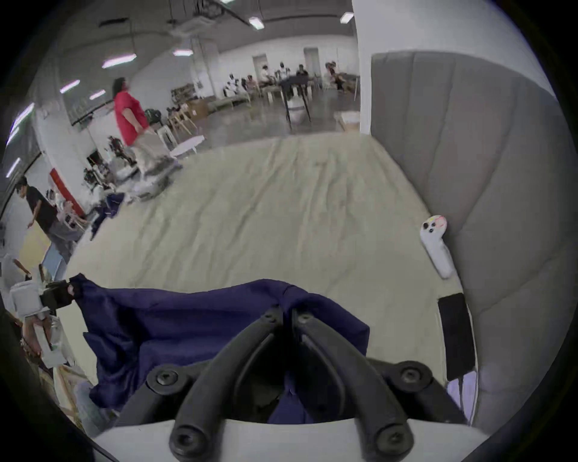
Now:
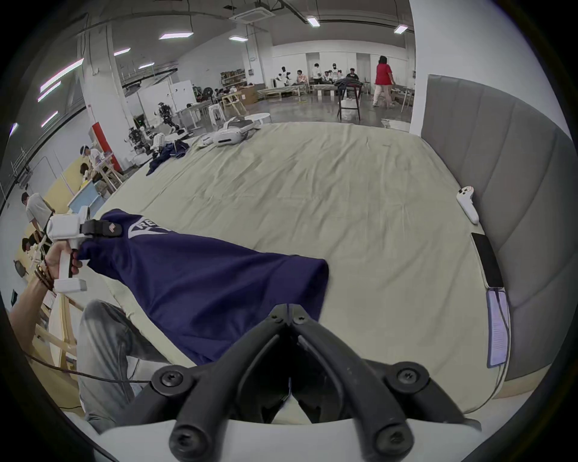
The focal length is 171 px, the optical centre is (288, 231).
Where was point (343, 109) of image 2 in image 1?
[291, 110]
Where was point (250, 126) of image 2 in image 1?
[169, 169]
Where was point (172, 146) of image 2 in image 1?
[105, 204]
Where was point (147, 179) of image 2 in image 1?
[91, 244]
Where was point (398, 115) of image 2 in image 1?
[351, 105]
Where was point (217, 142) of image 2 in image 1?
[138, 197]
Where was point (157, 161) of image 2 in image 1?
[97, 222]
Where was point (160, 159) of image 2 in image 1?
[98, 219]
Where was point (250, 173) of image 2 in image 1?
[156, 250]
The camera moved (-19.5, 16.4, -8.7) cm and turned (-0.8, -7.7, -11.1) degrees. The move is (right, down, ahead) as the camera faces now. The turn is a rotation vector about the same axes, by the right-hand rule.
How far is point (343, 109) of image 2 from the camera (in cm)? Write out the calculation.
Same point in image 1: (291, 110)
Lens distortion: too large to triangulate
Estimated depth ~ 234.7 cm
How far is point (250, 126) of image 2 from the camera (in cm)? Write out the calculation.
Same point in image 1: (169, 169)
Lens distortion: too large to triangulate
Estimated depth ~ 79.2 cm
